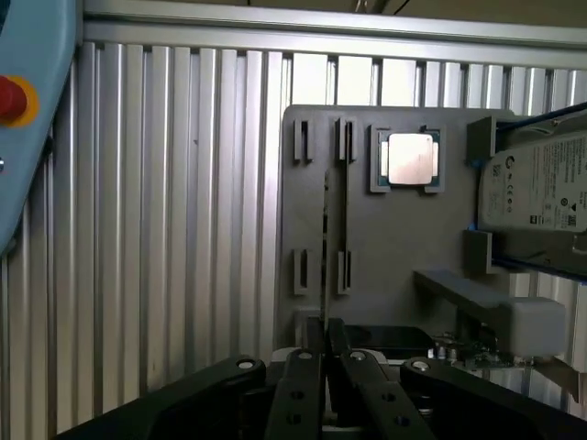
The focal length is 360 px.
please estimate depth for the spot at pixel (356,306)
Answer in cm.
Depth: 31.8 cm.

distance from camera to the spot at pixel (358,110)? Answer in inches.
12.3 in from the camera.

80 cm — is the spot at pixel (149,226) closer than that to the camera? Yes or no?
Yes

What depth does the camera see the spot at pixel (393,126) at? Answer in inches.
Somewhere near 12.3 in.

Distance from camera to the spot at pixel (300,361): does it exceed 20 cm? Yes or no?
No

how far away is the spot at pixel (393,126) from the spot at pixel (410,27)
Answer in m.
~0.091 m

